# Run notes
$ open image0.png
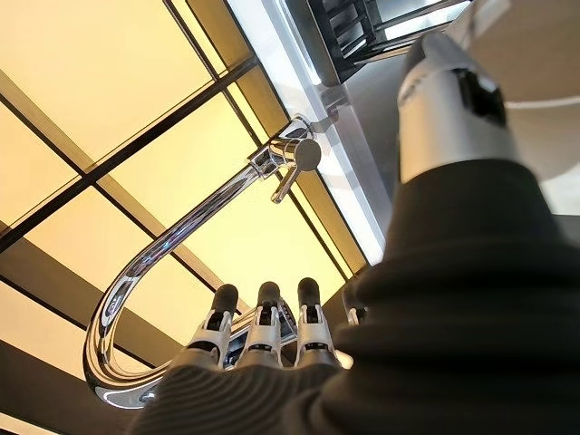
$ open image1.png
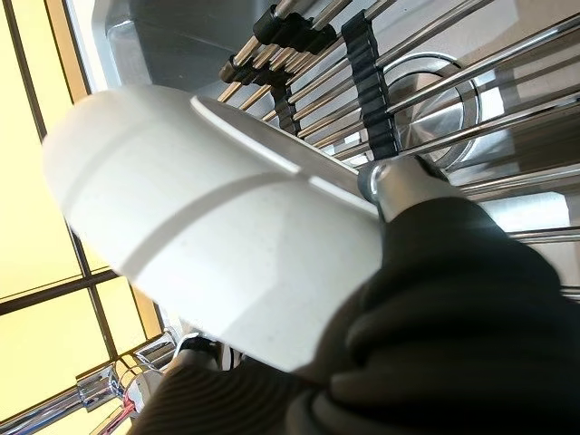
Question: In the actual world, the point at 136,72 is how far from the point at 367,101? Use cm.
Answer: 31.1

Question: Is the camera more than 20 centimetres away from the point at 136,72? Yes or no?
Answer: yes

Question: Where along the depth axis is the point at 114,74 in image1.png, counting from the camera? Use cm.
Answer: 33.9

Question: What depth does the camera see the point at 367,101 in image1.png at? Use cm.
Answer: 17.6

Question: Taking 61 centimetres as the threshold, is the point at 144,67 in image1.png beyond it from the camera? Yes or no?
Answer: no

